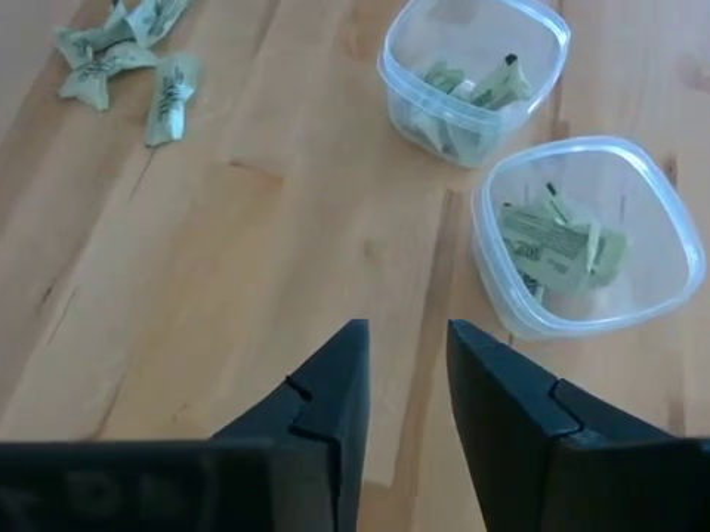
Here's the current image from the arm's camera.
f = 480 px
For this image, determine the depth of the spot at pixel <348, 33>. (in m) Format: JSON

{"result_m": 0.31}

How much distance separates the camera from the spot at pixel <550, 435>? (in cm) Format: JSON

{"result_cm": 6}

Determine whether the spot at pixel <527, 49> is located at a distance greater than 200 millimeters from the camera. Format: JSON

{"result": true}

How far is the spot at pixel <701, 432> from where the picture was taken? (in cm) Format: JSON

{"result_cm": 22}

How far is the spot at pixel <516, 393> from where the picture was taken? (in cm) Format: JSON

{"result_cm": 7}

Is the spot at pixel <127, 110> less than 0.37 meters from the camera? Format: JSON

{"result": true}

